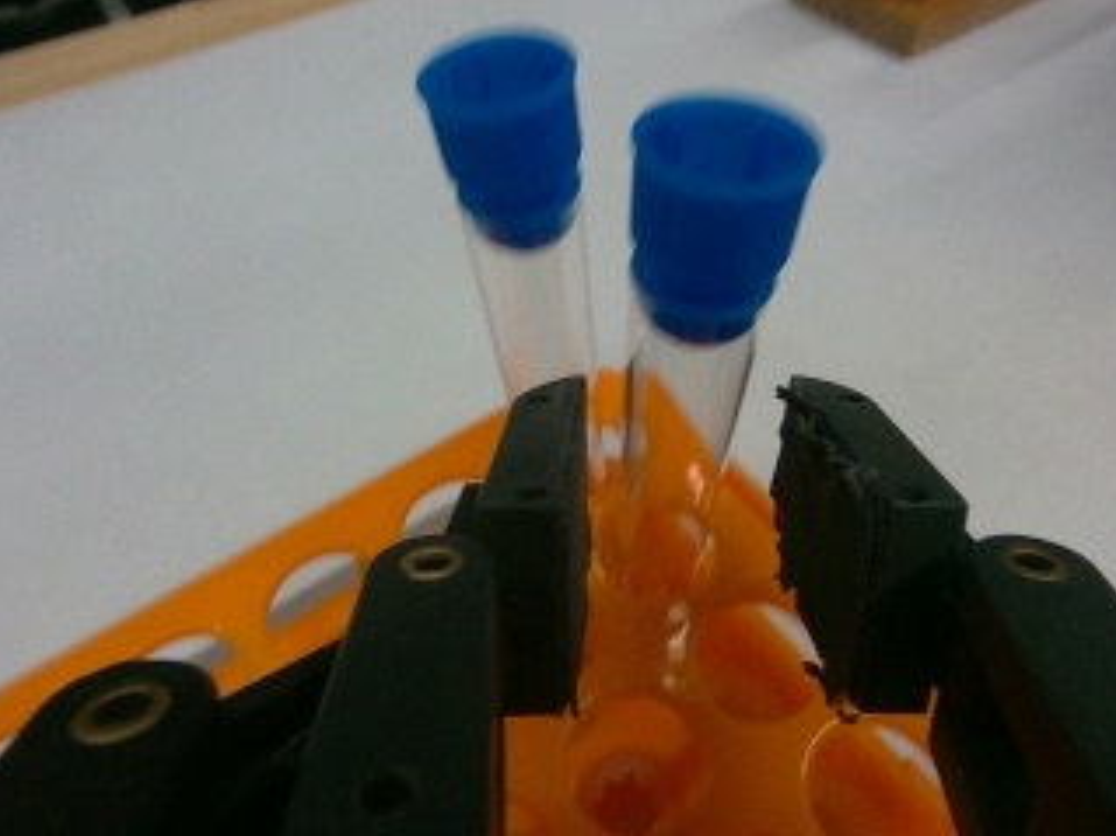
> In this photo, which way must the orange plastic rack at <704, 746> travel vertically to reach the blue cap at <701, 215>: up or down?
up
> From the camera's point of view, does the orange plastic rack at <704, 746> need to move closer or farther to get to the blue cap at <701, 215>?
closer
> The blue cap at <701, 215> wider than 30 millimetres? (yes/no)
no
